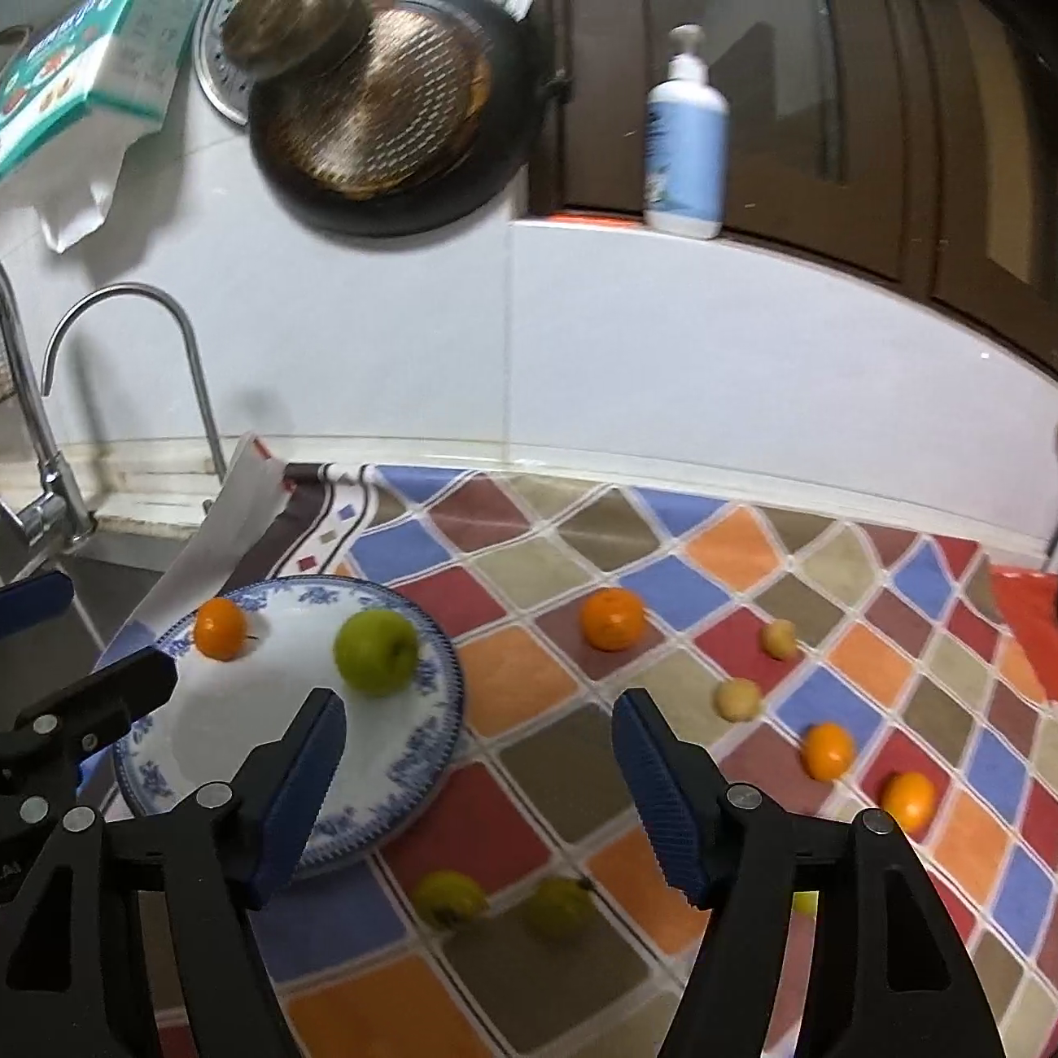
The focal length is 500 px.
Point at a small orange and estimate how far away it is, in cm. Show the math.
Position in the image: (614, 618)
Opposite edges: (580, 619), (645, 619)
Size in pixels = 645 − 580 = 65 px
Actual size ≈ 4.1 cm
Distance = focal length × actual size ÷ size in pixels = 500 × 4.1 ÷ 65 = 31.5 cm
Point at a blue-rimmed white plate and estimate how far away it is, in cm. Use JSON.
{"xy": [225, 706], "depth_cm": 26.8}
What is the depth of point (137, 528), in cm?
45.9
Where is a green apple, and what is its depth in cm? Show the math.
Position in the image: (373, 652)
Opposite edges: (376, 609), (376, 696)
Size in pixels = 696 − 609 = 87 px
Actual size ≈ 4.8 cm
Distance = focal length × actual size ÷ size in pixels = 500 × 4.8 ÷ 87 = 27.6 cm
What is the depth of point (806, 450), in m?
0.362
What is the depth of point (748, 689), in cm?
25.3
